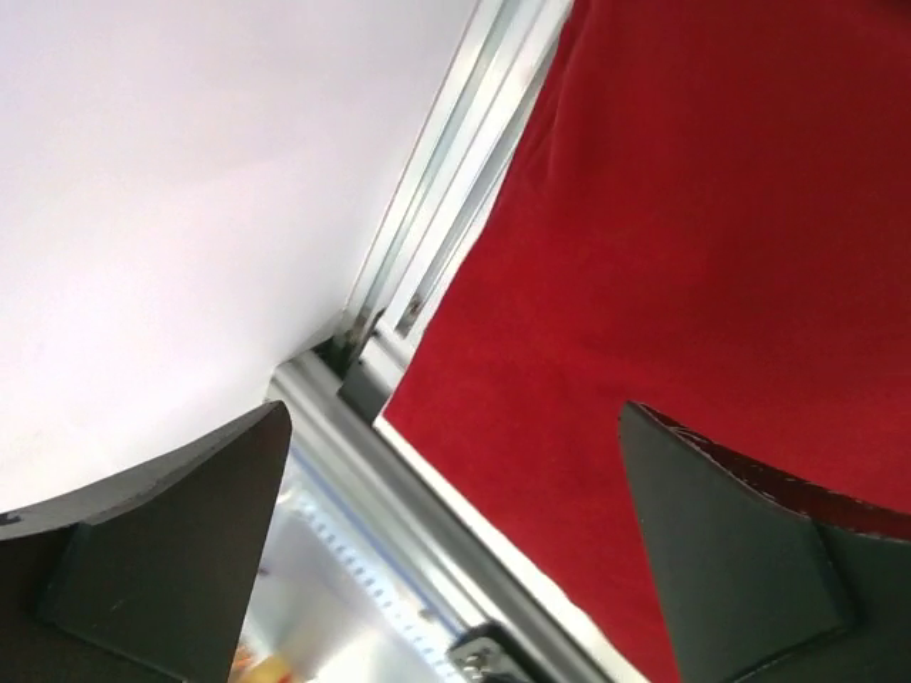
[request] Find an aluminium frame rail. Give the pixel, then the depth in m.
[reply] column 456, row 185, 0.25 m
